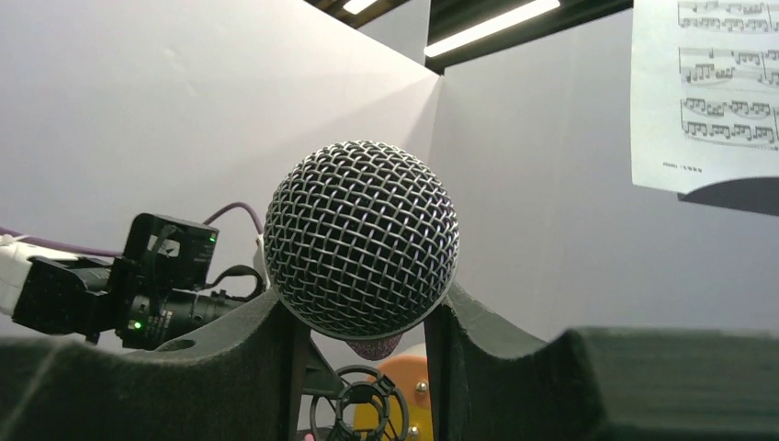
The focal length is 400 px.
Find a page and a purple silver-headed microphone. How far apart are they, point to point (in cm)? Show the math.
Page: at (705, 80), depth ≈ 26.2 cm
Purple silver-headed microphone: at (364, 233), depth ≈ 9.0 cm
Offset in the image plane ≈ 23.7 cm
Depth offset = 26.2 − 9.0 = 17.2 cm
Straight-line distance = √(offset in the image plane² + depth offset²) = √(23.7² + 17.2²) = 29.3 cm
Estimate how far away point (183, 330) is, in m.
0.34
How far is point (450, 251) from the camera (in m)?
0.10
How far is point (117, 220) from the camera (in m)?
0.67
